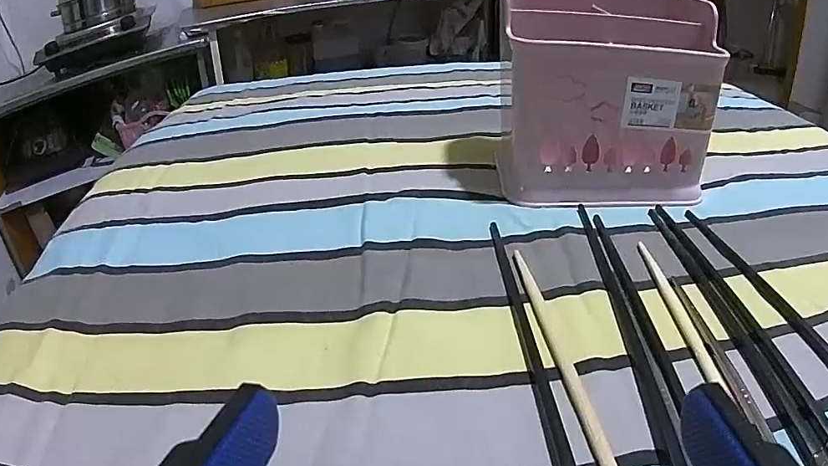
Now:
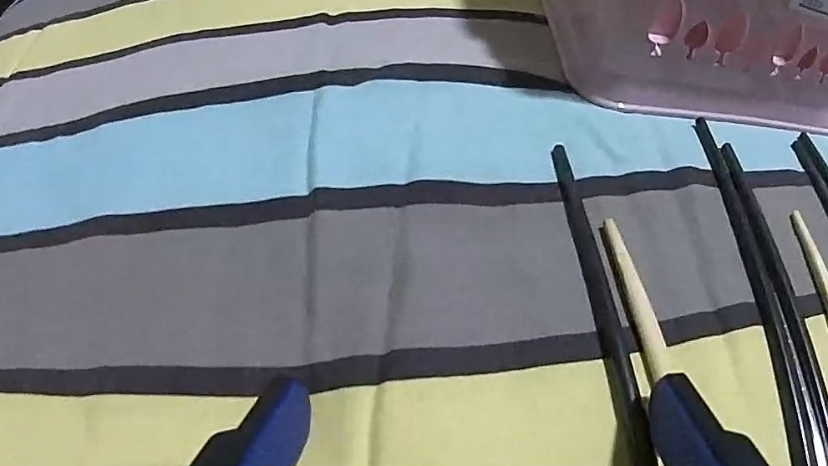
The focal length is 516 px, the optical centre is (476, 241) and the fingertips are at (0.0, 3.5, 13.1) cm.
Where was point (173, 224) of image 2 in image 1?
[287, 258]
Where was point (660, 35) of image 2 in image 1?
[547, 159]
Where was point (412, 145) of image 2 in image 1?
[415, 224]
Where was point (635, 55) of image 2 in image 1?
[537, 174]
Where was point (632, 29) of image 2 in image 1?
[531, 159]
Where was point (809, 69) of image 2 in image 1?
[653, 163]
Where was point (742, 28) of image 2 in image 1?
[596, 145]
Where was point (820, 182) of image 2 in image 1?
[666, 228]
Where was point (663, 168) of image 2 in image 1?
[552, 228]
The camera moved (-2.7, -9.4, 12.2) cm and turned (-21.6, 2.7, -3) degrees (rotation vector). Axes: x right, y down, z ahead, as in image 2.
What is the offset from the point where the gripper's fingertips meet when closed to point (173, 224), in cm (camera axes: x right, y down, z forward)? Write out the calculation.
In image 1: (287, 258)
Lens distortion: large, but it has little effect on this depth
Without the rotation = (287, 258) rotated by (21.6, -2.7, 3) degrees = (250, 43)
Disparity in y = 43 - 224 = -181 px
Pixels from centre = 43 - 241 = -198 px
Depth = (focal length * move down - pixels from centre * move ahead) / disparity = (516 * (-9.4) - (-198) * 12.2) / (-181) = (-4850.4 - (-2415.6)) / (-181) = -2434.8 / (-181) = 13.5 cm
Right of the camera ~ -9.1 cm
Down from the camera ~ -0.5 cm
From the fingertips = (right, down, depth) - fingertips = (-9.1, -0.5, 13.5) - (0.0, 3.5, 13.1) = (-9.1, -4.0, 0.4) cm
Would closing now pinch that exact spot? no
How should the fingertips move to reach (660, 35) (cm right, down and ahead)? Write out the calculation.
In image 1: (547, 159)
Lens distortion: too large to triangulate
Depth ~ 16.1 cm
Right of the camera ~ 6.4 cm
Down from the camera ~ -7.2 cm
From the fingertips = (right, down, depth) - fingertips = (6.4, -7.2, 16.1) - (0.0, 3.5, 13.1) = (6.4, -10.7, 3.0) cm
Would closing now pinch that exact spot? no
